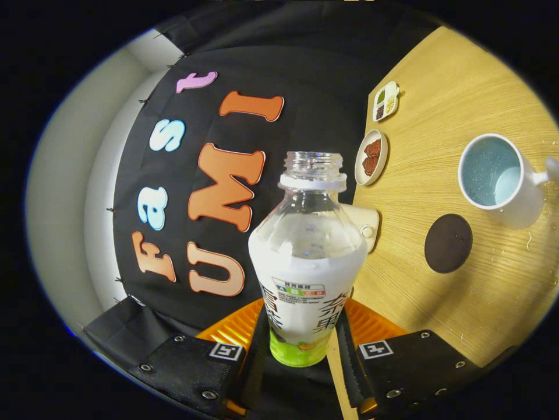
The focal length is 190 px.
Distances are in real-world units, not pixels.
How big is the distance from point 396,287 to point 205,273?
2.460ft

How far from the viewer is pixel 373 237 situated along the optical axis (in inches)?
15.11

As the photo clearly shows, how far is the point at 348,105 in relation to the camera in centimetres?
66.1

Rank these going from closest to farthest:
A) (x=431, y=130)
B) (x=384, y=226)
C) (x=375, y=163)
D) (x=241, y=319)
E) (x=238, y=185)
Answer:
(x=241, y=319), (x=431, y=130), (x=384, y=226), (x=375, y=163), (x=238, y=185)

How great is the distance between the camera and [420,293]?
8.03 inches

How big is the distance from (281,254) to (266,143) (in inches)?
27.78

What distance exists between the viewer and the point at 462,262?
14.8 cm

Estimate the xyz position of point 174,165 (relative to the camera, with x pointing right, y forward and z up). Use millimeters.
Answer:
(-477, 751, 228)

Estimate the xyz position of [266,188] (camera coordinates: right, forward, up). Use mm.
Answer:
(-48, 712, 94)

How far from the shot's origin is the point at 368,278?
37.3 centimetres

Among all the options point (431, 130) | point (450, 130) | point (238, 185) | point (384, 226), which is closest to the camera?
point (450, 130)

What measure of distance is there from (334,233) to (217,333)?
95 mm

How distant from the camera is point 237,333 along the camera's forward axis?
0.087 metres

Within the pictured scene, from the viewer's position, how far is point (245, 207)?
722 mm

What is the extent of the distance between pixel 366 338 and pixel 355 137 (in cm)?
76.5

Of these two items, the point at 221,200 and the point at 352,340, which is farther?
the point at 221,200

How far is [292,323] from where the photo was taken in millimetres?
91

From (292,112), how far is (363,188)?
45.8 centimetres

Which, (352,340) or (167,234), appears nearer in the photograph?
(352,340)

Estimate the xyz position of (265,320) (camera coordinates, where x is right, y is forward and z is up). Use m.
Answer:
(-0.012, 0.108, -0.084)

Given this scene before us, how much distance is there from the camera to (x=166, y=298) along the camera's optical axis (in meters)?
0.795

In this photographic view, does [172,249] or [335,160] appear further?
[172,249]

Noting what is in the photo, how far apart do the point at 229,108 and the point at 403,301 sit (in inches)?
37.28
